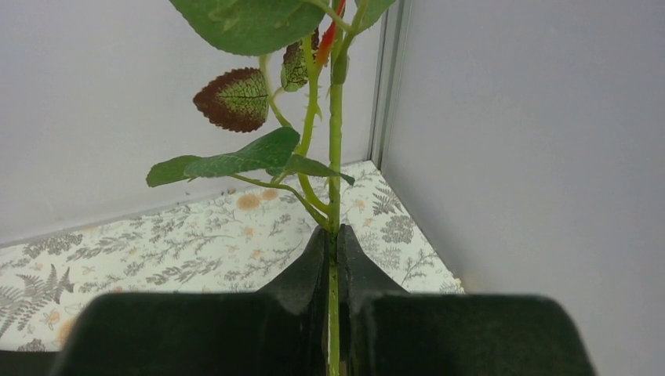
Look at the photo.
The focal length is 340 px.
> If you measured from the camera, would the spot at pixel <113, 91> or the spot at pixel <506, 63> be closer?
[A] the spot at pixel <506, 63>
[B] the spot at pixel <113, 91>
A
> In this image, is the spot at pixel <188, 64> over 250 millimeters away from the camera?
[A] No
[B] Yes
B
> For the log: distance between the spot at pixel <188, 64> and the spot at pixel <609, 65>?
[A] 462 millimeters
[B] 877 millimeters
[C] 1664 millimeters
A
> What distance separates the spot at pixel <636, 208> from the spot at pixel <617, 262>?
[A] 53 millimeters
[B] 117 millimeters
A
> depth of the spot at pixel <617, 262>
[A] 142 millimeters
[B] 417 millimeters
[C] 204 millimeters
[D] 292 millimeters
D
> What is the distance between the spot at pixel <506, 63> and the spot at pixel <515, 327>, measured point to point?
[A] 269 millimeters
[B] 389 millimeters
B
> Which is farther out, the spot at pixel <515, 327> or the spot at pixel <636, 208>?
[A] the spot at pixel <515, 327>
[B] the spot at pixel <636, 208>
B
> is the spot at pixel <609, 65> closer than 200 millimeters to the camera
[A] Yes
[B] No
B
